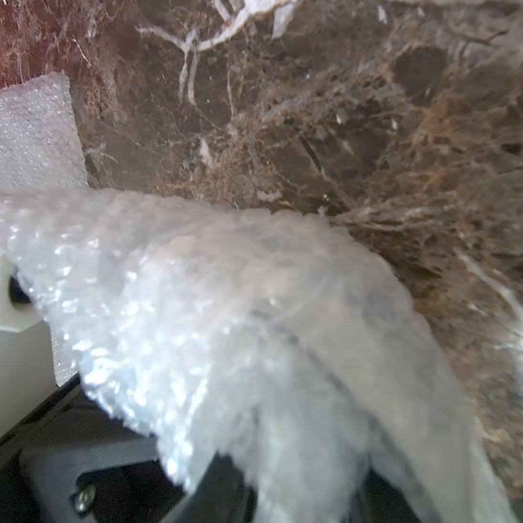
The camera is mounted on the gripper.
1. What's the straight-line gap from fingertip to the bubble wrap sheet at (23, 119)? Tell me briefly.
The gap between the jaw tips and the bubble wrap sheet at (23, 119) is about 14.3in.
